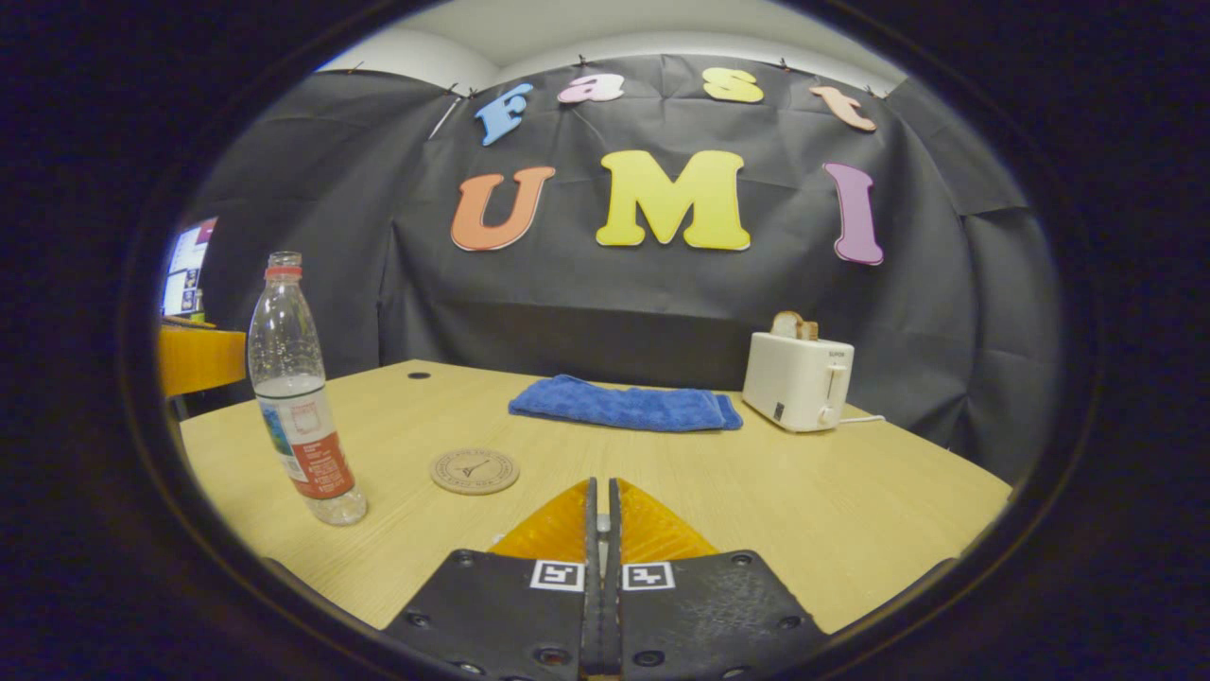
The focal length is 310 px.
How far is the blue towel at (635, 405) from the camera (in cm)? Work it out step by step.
Actual size ≈ 37.6 cm
Edge pixels: (521, 393), (740, 417)
Apparent size = √((740 − 521)² + (417 − 393)²) = 220 px
Distance = focal length × actual size ÷ apparent size = 310 × 37.6 ÷ 220 = 53.0 cm
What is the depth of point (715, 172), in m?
0.59
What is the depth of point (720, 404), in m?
0.53
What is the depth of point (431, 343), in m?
0.93
